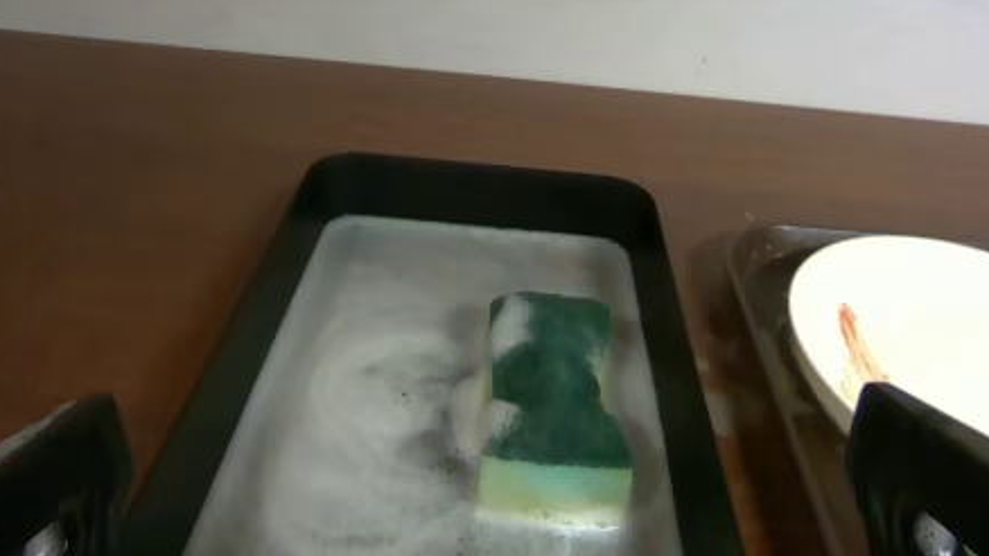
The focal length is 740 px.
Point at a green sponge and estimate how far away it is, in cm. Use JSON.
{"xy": [554, 475], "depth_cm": 25.5}
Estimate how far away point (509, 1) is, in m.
0.594
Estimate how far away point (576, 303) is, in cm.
32.4
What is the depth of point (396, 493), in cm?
27.1
